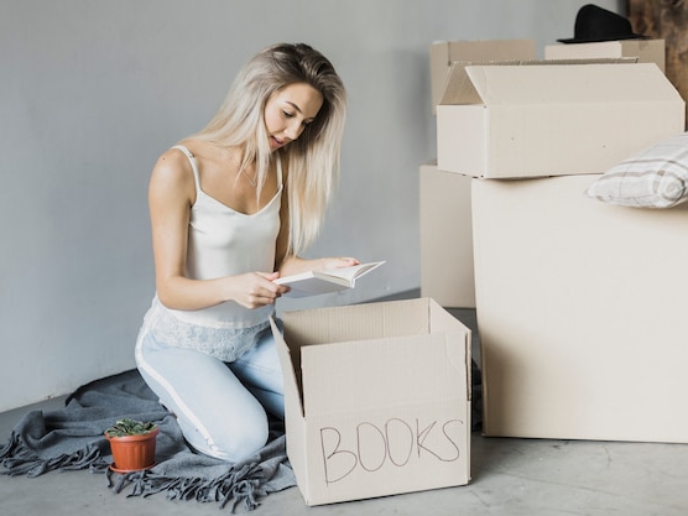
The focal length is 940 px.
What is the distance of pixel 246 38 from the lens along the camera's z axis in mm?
3264

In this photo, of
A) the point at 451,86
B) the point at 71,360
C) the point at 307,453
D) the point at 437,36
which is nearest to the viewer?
the point at 307,453

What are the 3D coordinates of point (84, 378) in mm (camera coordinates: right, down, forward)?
(-795, 368, 2885)

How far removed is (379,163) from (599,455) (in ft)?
6.65

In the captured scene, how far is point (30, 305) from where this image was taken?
8.89 feet

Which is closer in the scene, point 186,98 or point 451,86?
point 451,86

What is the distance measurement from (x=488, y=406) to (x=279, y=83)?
89cm

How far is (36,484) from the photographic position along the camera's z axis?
6.84ft

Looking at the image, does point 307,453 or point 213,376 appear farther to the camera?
point 213,376

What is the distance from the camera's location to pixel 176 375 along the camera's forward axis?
86.4 inches

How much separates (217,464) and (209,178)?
657 mm

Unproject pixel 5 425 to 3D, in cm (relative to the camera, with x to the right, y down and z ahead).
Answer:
(-91, 45, 254)

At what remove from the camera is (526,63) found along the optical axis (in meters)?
2.18

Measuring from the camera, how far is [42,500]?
200 cm

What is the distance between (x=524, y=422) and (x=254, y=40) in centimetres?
174

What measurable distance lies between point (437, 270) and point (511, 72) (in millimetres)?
1297

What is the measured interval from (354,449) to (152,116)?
1509 mm

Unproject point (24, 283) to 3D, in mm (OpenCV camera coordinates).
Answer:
(-914, 74, 2687)

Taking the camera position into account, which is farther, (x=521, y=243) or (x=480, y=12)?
(x=480, y=12)

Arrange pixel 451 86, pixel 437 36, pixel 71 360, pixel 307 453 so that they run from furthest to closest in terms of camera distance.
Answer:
1. pixel 437 36
2. pixel 71 360
3. pixel 451 86
4. pixel 307 453

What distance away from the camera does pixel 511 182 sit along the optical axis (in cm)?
211

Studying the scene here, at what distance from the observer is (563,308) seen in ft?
6.96

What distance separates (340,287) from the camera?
2.00 metres
